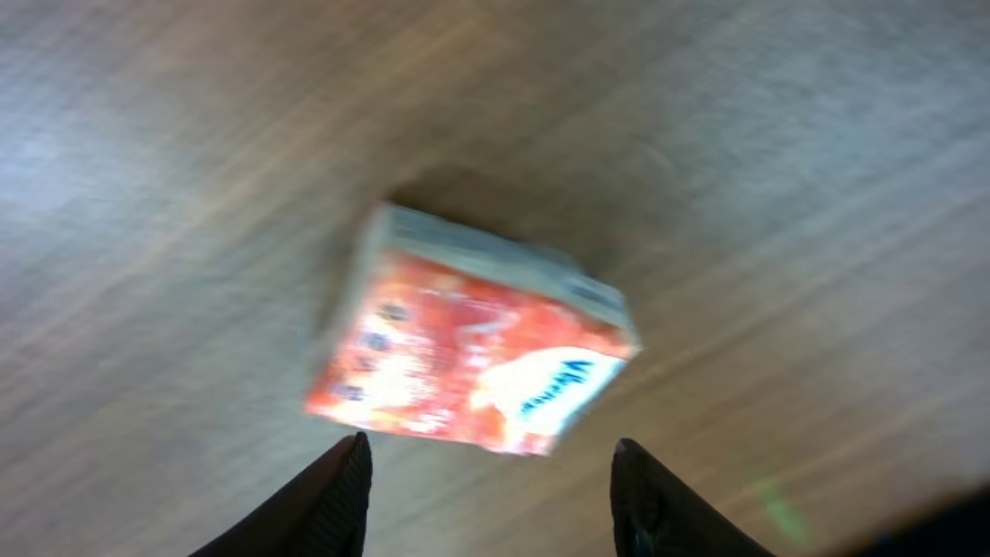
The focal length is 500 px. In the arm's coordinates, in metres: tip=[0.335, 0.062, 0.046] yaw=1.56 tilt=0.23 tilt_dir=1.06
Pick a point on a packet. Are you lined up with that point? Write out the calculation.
Packet: pixel (483, 338)
Going straight down, the gripper lands at: (466, 365)
Offset right in the picture ≈ 0.004 m
Offset up in the picture ≈ 0.007 m
Picture right, in the arm's axes = (cos(yaw), sin(yaw)) = (cos(1.56), sin(1.56)) = (0.011, 1.000)
Picture up, in the arm's axes = (-sin(yaw), cos(yaw)) = (-1.000, 0.011)
Move = offset right * picture right + offset up * picture up = 0.004 * (0.011, 1.000) + 0.007 * (-1.000, 0.011) = (-0.007, 0.004) m
Goal = tip + move = (0.335, 0.062) + (-0.007, 0.004) = (0.328, 0.066) m
Length of the move = sqrt((-0.007)^2 + 0.004^2) = 0.008 m
Lined up (within 0.02 m)? 0.008 < 0.02, so yes
